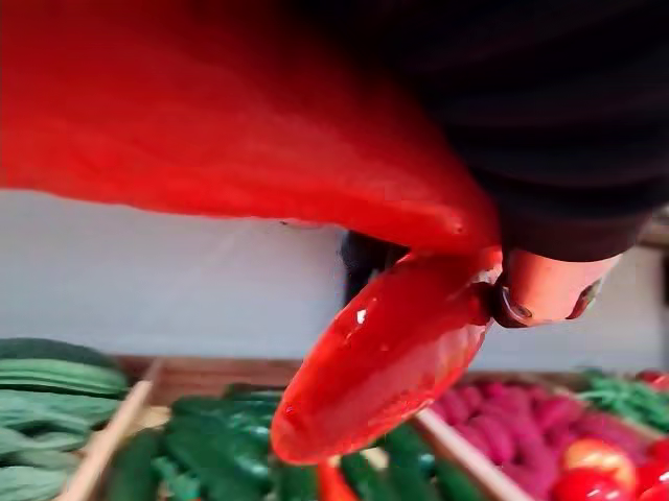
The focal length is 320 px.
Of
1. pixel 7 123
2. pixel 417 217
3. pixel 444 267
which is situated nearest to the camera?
pixel 7 123

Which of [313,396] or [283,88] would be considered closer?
[283,88]

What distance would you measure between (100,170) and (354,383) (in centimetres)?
7.2

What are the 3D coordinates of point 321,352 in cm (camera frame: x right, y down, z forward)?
(-0.6, 2.6, 9.0)

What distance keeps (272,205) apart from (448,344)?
67 mm

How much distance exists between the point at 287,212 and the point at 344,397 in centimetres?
5.2

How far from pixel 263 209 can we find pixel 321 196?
0.46 inches

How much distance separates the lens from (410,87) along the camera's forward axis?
60 millimetres

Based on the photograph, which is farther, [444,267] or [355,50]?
[444,267]

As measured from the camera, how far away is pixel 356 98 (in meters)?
0.056

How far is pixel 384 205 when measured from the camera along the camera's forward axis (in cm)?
6.5

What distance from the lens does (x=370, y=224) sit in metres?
0.071

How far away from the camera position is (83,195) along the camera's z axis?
0.180ft

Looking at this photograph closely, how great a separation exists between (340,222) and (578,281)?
0.190ft

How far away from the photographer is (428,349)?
9.2cm

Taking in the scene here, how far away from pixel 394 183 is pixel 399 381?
0.184 feet

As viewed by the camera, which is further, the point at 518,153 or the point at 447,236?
the point at 447,236

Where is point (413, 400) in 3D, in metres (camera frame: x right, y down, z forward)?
(0.021, 0.041, 0.094)

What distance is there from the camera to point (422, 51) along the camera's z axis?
2.02 inches

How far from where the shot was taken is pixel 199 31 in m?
0.045

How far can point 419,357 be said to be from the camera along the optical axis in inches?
3.57

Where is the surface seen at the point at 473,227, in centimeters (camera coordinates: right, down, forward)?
(3.1, -0.8, 7.4)

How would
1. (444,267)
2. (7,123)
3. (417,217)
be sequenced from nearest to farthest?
(7,123)
(417,217)
(444,267)
